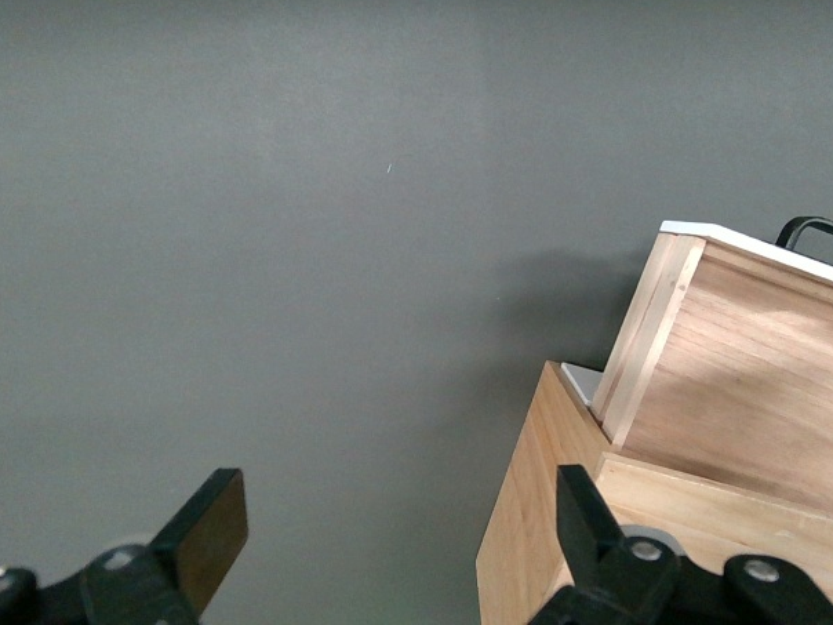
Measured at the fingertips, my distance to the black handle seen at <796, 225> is 36.5 centimeters.
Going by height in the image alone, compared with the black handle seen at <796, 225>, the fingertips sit lower.
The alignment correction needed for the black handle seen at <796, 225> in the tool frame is 26.9 centimeters to the right and 9.6 centimeters up.
